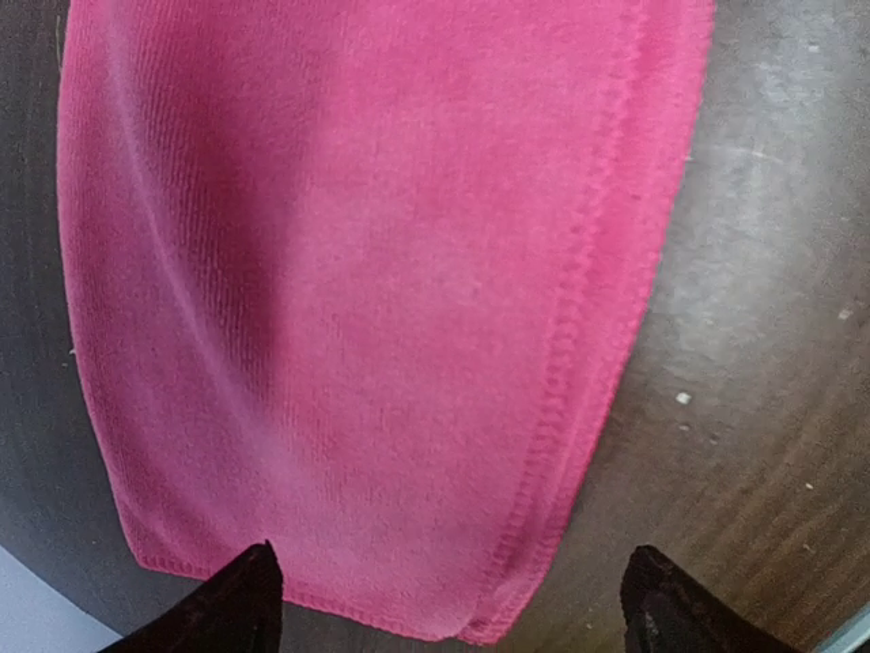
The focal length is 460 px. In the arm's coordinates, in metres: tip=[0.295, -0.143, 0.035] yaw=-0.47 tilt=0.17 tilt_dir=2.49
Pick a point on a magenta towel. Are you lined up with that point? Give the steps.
Magenta towel: at (363, 225)
Going straight down, the gripper lands at: (467, 505)
Gap right in the image ≈ -0.023 m
Gap up in the image ≈ 0.071 m
Image right, in the arm's axes = (cos(yaw), sin(yaw)) = (cos(-0.47), sin(-0.47)) = (0.892, -0.453)
Image up, in the arm's axes = (-sin(yaw), cos(yaw)) = (0.453, 0.892)
Move = gap right × image right + gap up × image up = -0.023 × (0.892, -0.453) + 0.071 × (0.453, 0.892) = (0.012, 0.074) m
Goal = tip + move = (0.295, -0.143) + (0.012, 0.074) = (0.307, -0.069) m
Length of the move = √(0.012² + 0.074²) = 0.075 m
Lined up (within 0.02 m)? 0.075 ≥ 0.02, so no
